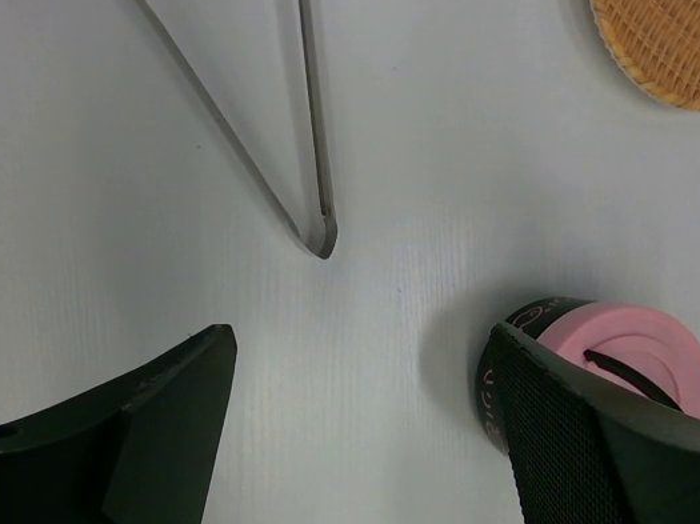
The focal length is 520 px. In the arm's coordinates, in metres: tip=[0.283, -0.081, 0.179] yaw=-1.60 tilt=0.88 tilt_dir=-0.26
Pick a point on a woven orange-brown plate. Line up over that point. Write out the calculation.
Woven orange-brown plate: pixel (684, 16)
Spot straight below the gripper: (288, 297)
Error right in the picture ≈ 0.271 m
Error up in the picture ≈ 0.187 m
Picture right, in the arm's axes = (cos(yaw), sin(yaw)) = (cos(-1.60), sin(-1.60)) = (-0.029, -1.000)
Picture up, in the arm's axes = (-sin(yaw), cos(yaw)) = (1.000, -0.029)
Move = error right × picture right + error up × picture up = 0.271 × (-0.029, -1.000) + 0.187 × (1.000, -0.029) = (0.179, -0.276) m
Target = tip + move = (0.283, -0.081) + (0.179, -0.276) = (0.462, -0.357) m
Length of the move = √(0.179² + (-0.276)²) = 0.329 m
Lined up to begin with (within 0.02 m)? 0.329 ≥ 0.02, so no
